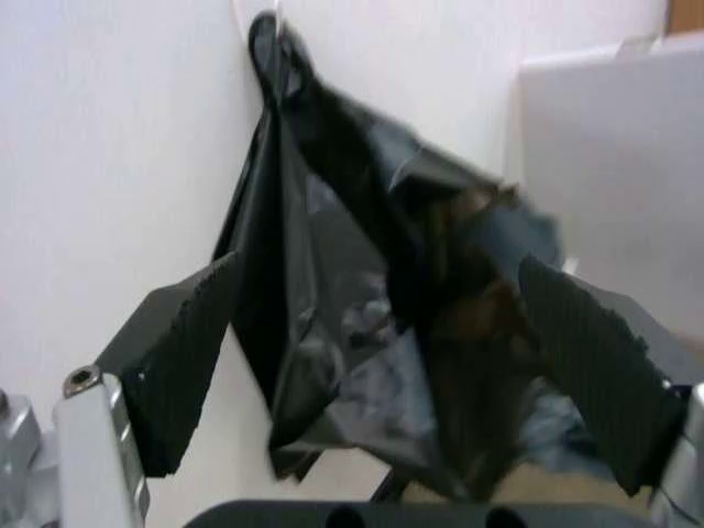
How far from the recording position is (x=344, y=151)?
1.245 feet

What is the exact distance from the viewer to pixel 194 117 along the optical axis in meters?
0.325

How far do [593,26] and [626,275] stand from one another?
0.451 m

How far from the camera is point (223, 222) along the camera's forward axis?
360mm

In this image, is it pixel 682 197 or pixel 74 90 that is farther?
pixel 682 197

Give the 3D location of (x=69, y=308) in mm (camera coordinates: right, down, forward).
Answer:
(-231, 25, 289)

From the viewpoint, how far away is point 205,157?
337 millimetres

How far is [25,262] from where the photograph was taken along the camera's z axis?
10.50 inches

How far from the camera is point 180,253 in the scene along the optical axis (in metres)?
0.338

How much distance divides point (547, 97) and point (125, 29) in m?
0.701

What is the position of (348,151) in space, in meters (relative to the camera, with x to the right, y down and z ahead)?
(-0.003, -0.093, 0.379)

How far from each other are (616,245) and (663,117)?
206mm

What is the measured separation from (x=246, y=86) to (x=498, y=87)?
47.2cm

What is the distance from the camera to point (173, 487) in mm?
371

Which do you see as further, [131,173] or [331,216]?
[331,216]

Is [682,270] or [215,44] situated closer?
[215,44]

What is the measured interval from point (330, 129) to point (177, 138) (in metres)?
0.149

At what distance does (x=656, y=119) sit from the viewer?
0.576m

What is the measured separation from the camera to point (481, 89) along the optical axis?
598mm

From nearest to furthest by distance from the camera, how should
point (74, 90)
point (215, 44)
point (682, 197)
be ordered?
point (74, 90) → point (215, 44) → point (682, 197)

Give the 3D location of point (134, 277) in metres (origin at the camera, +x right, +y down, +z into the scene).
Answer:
(-0.193, 0.006, 0.316)

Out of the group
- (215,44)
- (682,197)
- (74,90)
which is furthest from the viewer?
(682,197)

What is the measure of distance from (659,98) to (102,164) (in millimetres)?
761
